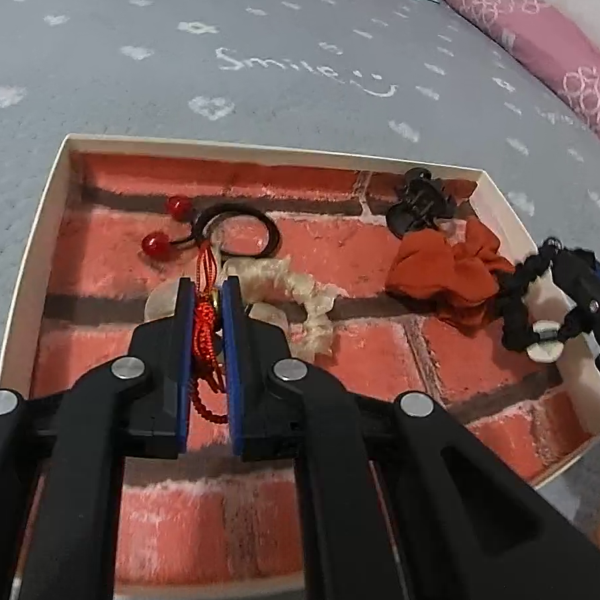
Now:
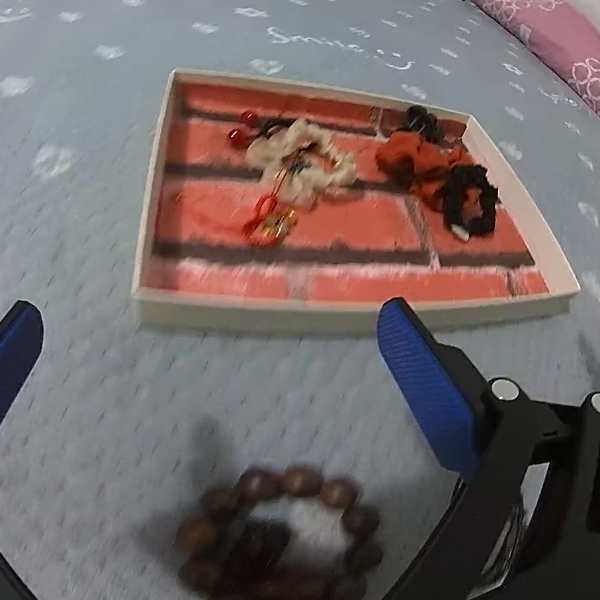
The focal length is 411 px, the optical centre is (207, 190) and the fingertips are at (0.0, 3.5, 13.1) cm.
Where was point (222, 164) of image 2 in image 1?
[133, 294]
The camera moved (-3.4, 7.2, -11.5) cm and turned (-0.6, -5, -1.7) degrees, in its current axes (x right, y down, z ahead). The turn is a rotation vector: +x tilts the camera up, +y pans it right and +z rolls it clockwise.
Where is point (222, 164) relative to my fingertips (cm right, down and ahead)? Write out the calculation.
In image 1: (133, 294)
Lens distortion: small
With the camera's turn undone = (133, 294) rotated by (0.6, 5, 1.7) degrees = (167, 287)
Shift in y = 287 − 164 = 123 px
Pixels from centre = 287 − 190 = 97 px
Depth = (focal length × move down − pixels from centre × move ahead) ÷ shift = (411 × 7.2 − 97 × (-11.5)) ÷ 123 = (2959.2 − (-1115.5)) ÷ 123 = 4074.7 ÷ 123 = 33.1 cm
Right of the camera = (x − centre x) × depth ÷ focal length = (222 − 207) × 33.1 ÷ 411 = 1.2 cm
Down from the camera = (y − centre y) × depth ÷ focal length = (164 − 190) × 33.1 ÷ 411 = -2.1 cm
From the fingertips = (right, down, depth) − fingertips = (1.2, -2.1, 33.1) − (0.0, 3.5, 13.1) = (1.2, -5.6, 20.0) cm
Between the fingers? no
